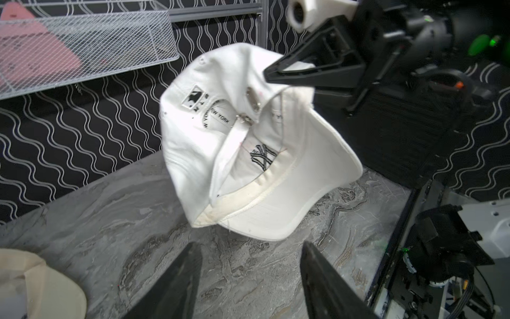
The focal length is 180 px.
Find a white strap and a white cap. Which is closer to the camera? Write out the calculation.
White strap: pixel (225, 157), depth ≈ 20.6 cm
White cap: pixel (255, 155), depth ≈ 24.3 cm
Comparison: 20.6 < 24.3
Closer to the camera: white strap
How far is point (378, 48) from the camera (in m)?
0.129
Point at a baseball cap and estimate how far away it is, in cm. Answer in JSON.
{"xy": [39, 294], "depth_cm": 32.6}
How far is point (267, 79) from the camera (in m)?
0.174
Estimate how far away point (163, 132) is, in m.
0.227
